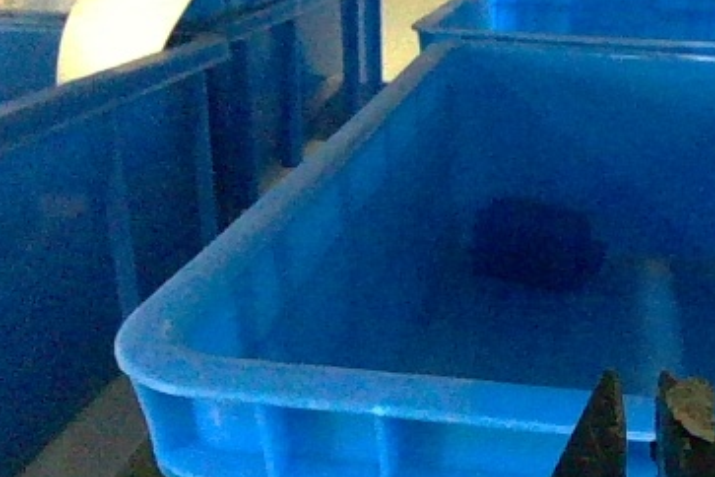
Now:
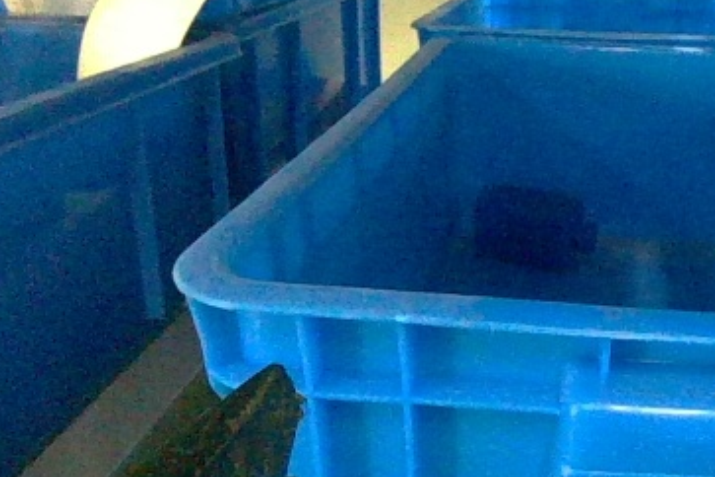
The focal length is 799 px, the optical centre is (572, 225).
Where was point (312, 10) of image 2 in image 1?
[309, 7]
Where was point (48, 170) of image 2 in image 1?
[10, 188]
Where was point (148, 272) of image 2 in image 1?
[126, 292]
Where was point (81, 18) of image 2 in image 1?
[63, 15]
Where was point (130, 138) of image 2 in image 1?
[106, 150]
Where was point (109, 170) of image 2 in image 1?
[81, 185]
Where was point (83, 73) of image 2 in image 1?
[62, 77]
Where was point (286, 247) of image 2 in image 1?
[257, 295]
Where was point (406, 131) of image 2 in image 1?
[402, 146]
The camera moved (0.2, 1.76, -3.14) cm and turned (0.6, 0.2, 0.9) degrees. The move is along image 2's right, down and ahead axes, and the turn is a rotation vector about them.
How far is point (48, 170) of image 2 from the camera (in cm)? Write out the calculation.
Same point in image 1: (10, 188)
Lens distortion: small
Corrected for the turn = (10, 188) rotated by (-0.6, -0.2, -0.9) degrees = (6, 205)
Disparity in x = 6 - 48 = -42 px
Pixels from centre = 6 - 572 = -566 px
Depth = (focal length × move right - pixels from centre × move ahead) / disparity = (799 × 0.2 - (-566) × (-3.14)) / (-42) = (159.8 - 1777.24) / (-42) = -1617.44 / (-42) = 38.5 cm
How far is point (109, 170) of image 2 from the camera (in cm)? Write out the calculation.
Same point in image 1: (81, 185)
Lens distortion: small
Corrected for the turn = (81, 185) rotated by (-0.6, -0.2, -0.9) degrees = (77, 201)
Disparity in x = 77 - 109 = -32 px
Pixels from centre = 77 - 572 = -495 px
Depth = (focal length × move right - pixels from centre × move ahead) / disparity = (799 × 0.2 - (-495) × (-3.14)) / (-32) = (159.8 - 1554.3) / (-32) = -1394.5 / (-32) = 43.6 cm
